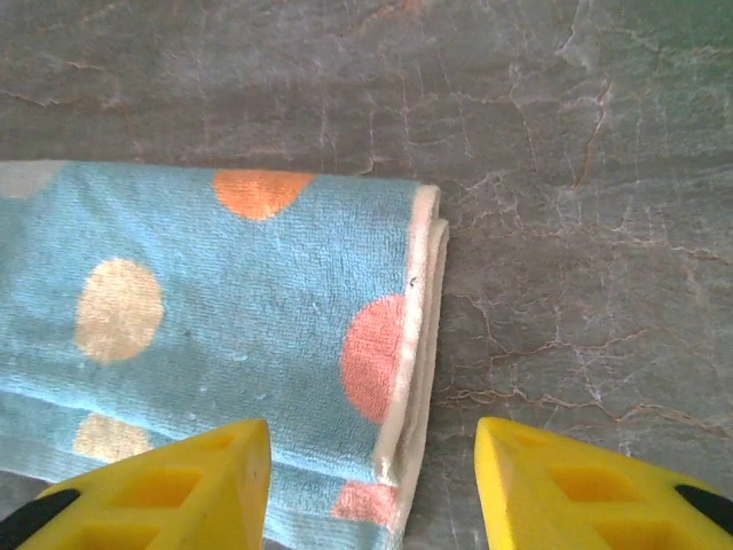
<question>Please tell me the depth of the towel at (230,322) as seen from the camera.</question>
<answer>174 millimetres.</answer>
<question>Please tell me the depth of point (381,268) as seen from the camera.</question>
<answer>151 millimetres.</answer>
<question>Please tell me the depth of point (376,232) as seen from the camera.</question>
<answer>151 millimetres.</answer>
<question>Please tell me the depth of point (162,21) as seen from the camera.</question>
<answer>219 millimetres.</answer>
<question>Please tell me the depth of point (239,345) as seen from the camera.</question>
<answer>171 millimetres.</answer>
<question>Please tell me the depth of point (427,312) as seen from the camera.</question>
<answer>149 millimetres.</answer>
